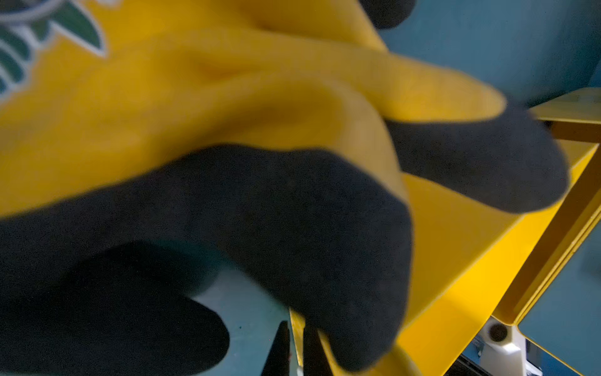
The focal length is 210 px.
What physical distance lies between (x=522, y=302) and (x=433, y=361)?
10.5cm

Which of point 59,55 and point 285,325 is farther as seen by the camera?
point 285,325

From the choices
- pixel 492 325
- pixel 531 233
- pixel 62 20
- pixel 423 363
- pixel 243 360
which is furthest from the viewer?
pixel 492 325

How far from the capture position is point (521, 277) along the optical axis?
0.206m

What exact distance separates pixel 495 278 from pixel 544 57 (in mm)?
182

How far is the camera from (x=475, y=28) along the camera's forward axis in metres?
0.114

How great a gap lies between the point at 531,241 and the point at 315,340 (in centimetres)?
19.8

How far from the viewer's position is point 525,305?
19.9 cm

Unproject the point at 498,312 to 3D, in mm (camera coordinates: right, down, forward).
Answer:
(209, 108, 215)

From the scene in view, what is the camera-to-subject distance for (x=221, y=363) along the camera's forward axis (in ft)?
0.364

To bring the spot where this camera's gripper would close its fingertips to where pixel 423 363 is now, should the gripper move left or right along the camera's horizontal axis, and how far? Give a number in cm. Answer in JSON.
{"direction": "right", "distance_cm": 11.6}

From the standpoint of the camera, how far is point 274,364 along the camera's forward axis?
0.067 meters

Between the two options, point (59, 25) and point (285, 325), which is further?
point (285, 325)

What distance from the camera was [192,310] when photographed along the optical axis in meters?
0.074

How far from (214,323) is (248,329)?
1.46 inches

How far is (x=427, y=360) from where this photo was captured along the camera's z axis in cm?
19.1

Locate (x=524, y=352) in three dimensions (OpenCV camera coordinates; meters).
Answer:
(0.234, 0.145, 0.213)

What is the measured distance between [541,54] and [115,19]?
0.928 feet

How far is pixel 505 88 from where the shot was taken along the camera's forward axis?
16.2 centimetres

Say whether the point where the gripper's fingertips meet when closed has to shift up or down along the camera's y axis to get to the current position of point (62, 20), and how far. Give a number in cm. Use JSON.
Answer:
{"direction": "up", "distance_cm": 8.5}

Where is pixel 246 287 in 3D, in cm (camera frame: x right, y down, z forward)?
(-2.4, 3.8, 9.9)

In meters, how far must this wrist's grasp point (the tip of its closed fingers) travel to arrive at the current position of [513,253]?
0.196

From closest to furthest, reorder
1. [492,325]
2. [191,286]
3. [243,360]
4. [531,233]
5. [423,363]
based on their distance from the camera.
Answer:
[191,286] → [243,360] → [531,233] → [423,363] → [492,325]

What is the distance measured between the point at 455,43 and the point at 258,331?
0.588ft

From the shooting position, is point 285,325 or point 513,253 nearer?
point 285,325

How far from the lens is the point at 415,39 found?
0.095m

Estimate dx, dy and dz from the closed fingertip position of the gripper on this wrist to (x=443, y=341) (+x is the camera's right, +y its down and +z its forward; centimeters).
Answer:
(14.1, 7.6, 10.4)
